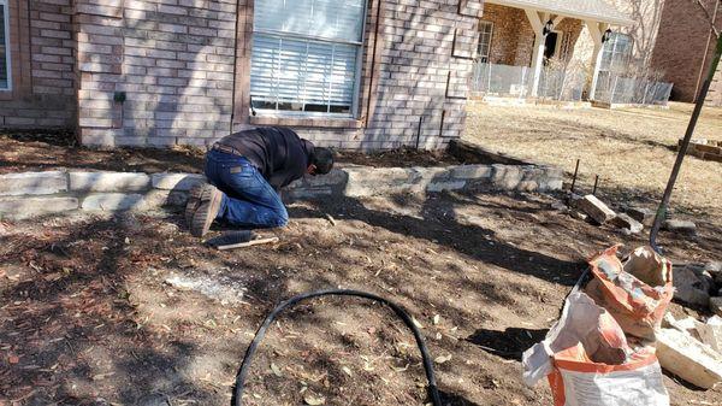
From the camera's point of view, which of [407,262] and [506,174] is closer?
[407,262]

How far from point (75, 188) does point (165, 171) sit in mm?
1142

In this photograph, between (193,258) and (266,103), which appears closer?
(193,258)

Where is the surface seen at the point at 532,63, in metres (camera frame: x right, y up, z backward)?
(6.14, 5.00, -21.28)

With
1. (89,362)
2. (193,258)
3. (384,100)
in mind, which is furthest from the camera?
(384,100)

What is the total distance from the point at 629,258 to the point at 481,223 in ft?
6.74

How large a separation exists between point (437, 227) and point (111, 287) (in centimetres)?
308

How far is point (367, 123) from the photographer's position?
783cm

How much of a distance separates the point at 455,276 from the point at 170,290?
2119 mm

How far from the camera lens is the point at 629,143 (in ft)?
40.2

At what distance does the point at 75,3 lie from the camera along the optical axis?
6.00 metres

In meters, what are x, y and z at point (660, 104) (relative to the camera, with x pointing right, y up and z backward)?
(12.24, 4.04, -24.33)

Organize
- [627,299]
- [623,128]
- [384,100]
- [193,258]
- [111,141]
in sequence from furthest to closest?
[623,128], [384,100], [111,141], [193,258], [627,299]

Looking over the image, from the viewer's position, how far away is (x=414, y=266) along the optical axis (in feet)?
15.4

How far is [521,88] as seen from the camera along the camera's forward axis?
20359mm

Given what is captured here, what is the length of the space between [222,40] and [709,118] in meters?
19.4

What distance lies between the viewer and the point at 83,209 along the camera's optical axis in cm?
479

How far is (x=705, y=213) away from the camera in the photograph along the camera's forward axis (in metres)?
7.61

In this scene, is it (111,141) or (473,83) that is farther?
(473,83)

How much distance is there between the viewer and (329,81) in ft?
24.9

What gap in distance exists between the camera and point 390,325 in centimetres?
371

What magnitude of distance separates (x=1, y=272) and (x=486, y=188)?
5.11m

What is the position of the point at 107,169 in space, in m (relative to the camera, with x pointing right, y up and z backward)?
(-2.38, 0.32, -5.59)
